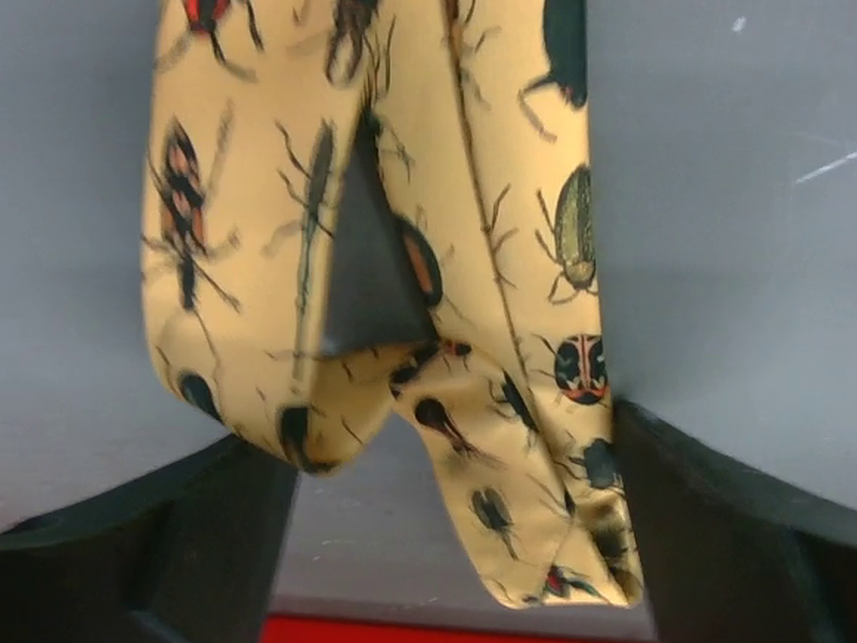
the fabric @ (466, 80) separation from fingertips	8.7 cm
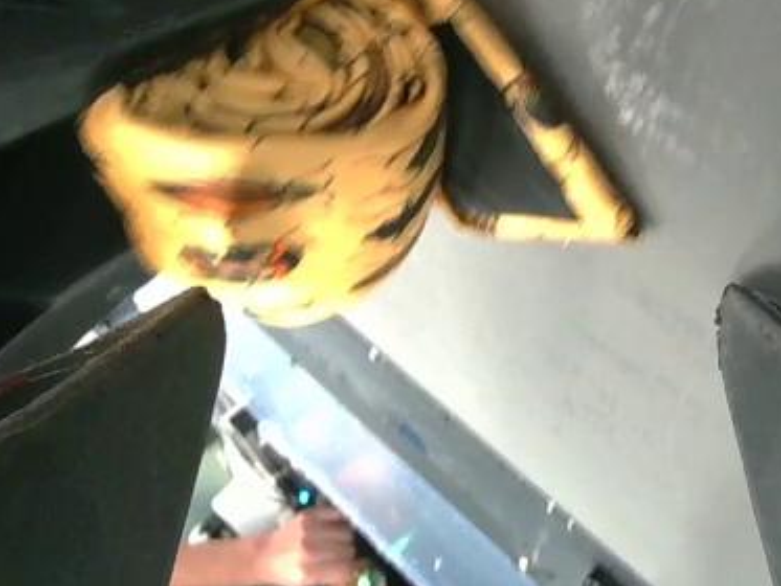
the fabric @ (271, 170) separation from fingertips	4.3 cm
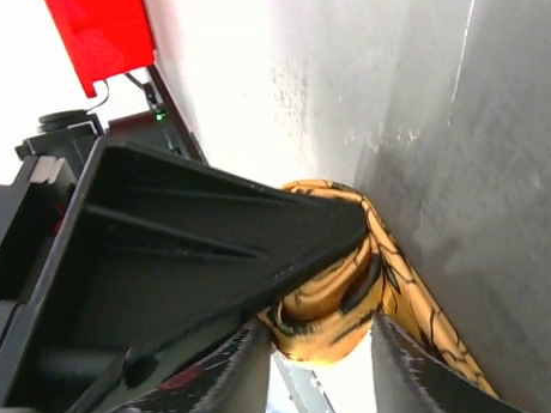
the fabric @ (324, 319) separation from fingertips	0.5 cm
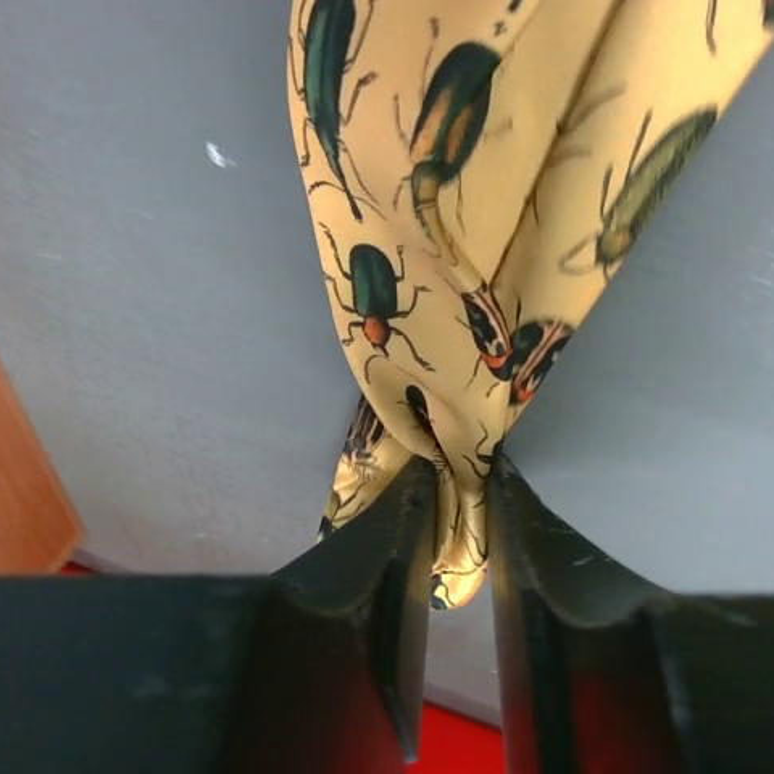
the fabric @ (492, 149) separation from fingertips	8.2 cm
